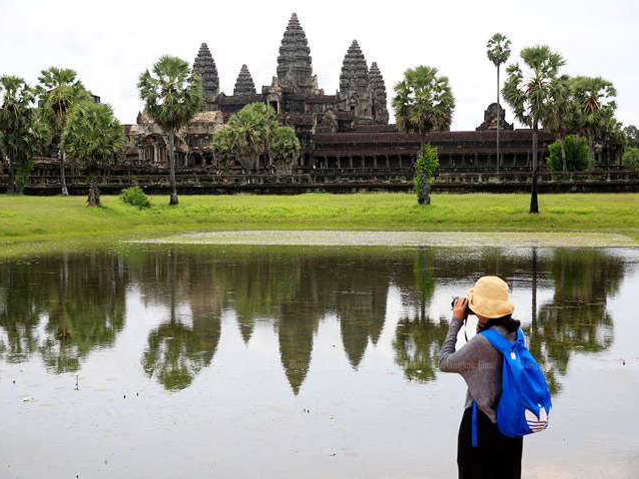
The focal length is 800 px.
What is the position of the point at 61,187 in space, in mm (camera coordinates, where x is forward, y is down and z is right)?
(63480, -4174, -20553)

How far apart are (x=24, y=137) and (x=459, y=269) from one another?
156 ft

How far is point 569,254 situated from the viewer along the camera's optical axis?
85.5 feet

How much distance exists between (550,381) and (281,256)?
53.9 ft

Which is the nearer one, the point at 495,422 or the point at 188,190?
the point at 495,422

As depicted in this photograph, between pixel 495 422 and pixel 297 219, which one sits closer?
pixel 495 422

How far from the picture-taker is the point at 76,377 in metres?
10.1

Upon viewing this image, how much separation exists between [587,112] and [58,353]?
7035 cm

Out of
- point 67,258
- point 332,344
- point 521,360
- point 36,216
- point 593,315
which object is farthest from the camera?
point 36,216

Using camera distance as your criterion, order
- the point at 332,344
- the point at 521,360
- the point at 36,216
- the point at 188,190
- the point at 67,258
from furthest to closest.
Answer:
the point at 188,190 > the point at 36,216 > the point at 67,258 > the point at 332,344 > the point at 521,360

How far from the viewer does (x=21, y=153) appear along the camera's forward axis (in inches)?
2401

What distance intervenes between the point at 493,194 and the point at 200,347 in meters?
50.5

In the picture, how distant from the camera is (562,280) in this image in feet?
63.6

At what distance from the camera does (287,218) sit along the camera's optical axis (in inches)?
1849

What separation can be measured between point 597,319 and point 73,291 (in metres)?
10.9

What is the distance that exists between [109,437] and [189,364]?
2947mm

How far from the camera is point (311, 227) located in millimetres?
43311

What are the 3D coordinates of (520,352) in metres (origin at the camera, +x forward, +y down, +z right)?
(5.16, 0.73, 1.30)

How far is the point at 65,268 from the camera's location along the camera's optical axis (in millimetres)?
22154

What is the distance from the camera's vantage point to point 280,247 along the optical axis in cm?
2915

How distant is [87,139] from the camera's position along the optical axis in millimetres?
46997

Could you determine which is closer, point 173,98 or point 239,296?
point 239,296

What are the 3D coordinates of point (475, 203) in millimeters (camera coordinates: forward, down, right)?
(50838, -2321, 9951)
